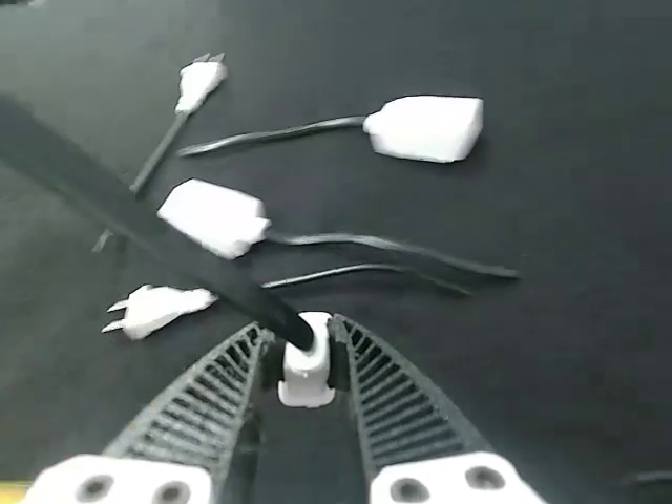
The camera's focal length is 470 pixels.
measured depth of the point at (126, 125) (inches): 13.3
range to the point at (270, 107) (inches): 12.4
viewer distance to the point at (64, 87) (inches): 14.9
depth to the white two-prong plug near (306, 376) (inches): 4.7
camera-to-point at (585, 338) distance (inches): 7.8
